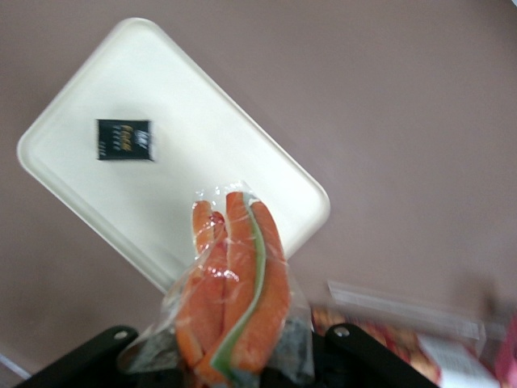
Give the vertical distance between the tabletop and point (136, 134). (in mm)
29 mm

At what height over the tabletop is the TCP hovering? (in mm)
298 mm

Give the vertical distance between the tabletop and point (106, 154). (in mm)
30 mm

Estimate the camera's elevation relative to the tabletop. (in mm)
447 mm

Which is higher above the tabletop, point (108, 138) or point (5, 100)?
point (108, 138)

